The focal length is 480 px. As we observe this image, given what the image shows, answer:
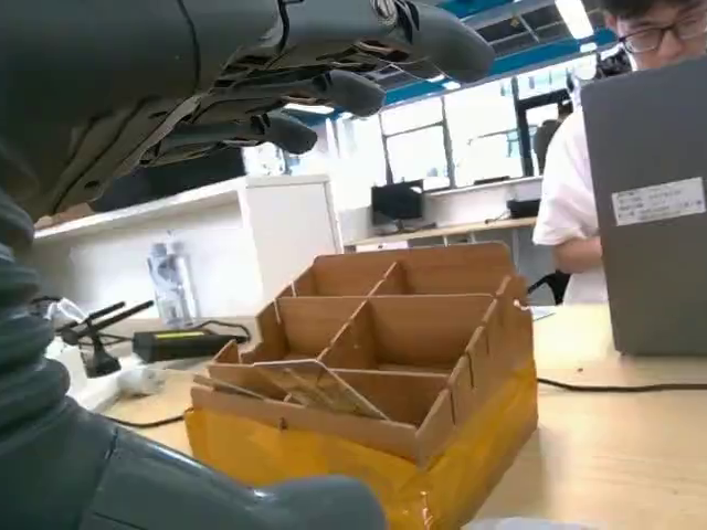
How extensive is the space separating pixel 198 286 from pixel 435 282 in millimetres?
757

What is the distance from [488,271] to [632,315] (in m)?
0.160

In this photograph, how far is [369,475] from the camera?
0.791ft

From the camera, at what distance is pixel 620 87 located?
0.346 metres

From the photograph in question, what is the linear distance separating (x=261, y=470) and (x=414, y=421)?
0.364ft

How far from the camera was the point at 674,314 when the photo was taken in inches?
14.73

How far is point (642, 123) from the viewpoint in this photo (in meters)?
0.345

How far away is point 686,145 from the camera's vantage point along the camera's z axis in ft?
1.099

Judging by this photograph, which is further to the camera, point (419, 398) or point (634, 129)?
point (634, 129)

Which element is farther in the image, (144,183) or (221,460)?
(144,183)

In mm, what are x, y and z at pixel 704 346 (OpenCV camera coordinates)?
(289, 67, 372)

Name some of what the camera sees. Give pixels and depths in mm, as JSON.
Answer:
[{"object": "organizer", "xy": [388, 352], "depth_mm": 341}]

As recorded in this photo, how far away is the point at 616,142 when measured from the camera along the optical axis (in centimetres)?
35.6

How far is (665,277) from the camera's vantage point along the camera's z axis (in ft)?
1.207

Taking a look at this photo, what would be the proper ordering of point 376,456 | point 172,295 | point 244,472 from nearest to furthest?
point 376,456
point 244,472
point 172,295

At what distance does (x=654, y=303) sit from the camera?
0.378 meters

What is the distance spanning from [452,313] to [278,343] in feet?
0.542

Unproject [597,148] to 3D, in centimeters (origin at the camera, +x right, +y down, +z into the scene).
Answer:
(19.3, -9.2, 36.4)
